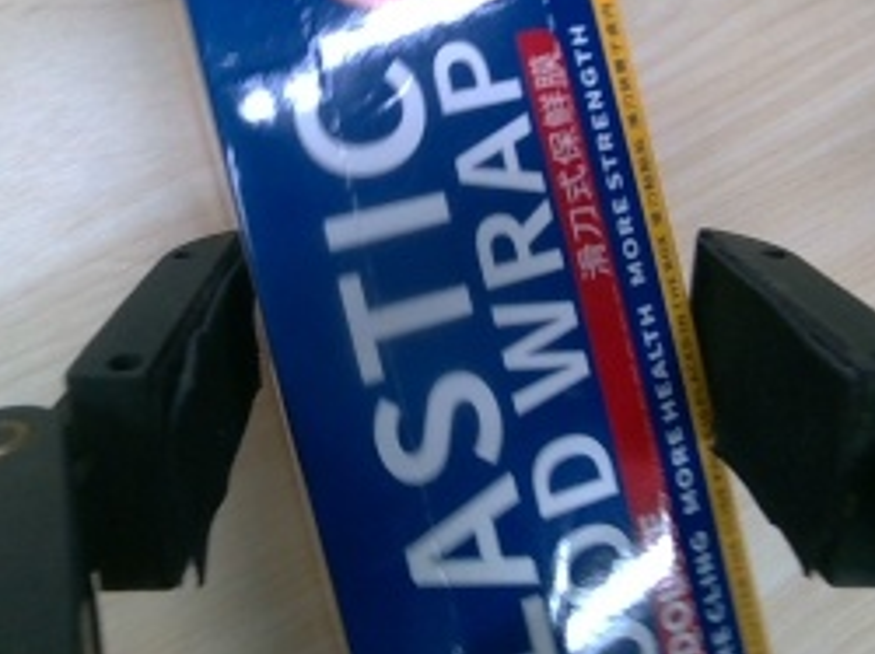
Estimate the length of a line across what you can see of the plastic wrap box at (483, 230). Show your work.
Physical span ≈ 4.8 cm
Opposite edges: (253, 286), (661, 188)
Apparent span = √((661 − 253)² + (286 − 188)²) = 420 px
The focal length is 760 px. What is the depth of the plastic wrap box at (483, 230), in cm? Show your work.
Depth = focal length × physical span / apparent span = 760 × 4.8 / 420 = 8.7 cm
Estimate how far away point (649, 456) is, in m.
0.086
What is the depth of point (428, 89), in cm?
8.4
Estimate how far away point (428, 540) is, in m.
0.082
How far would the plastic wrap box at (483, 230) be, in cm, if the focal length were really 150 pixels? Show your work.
Depth = focal length × physical span / apparent span = 150 × 4.8 / 420 = 1.7 cm
